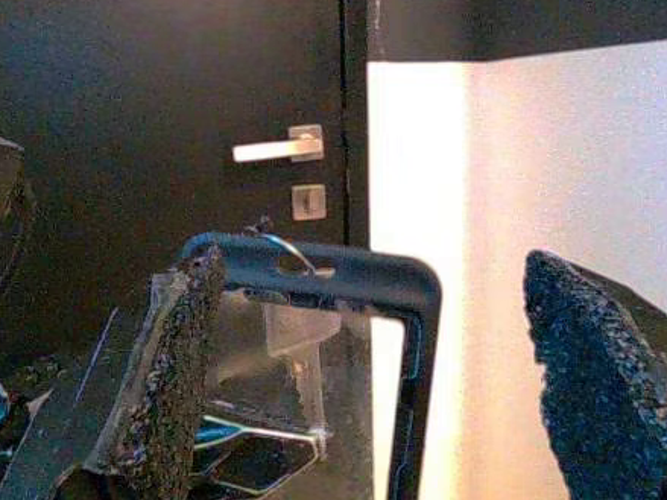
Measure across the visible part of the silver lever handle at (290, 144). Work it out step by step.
Actual size ≈ 13.2 cm
Edge pixels: (232, 150), (323, 141)
Size in the image = √((323 − 232)² + (150 − 141)²) = 91 px
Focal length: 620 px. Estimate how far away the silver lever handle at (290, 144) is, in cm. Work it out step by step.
Distance from the camera = focal length × actual size / size in the image = 620 × 13.2 / 91 = 89.9 cm
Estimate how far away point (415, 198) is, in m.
0.964
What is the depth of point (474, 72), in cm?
95.6
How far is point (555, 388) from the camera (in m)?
0.097
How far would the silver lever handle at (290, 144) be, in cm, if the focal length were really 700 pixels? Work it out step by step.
Distance from the camera = focal length × actual size / size in the image = 700 × 13.2 / 91 = 101.5 cm
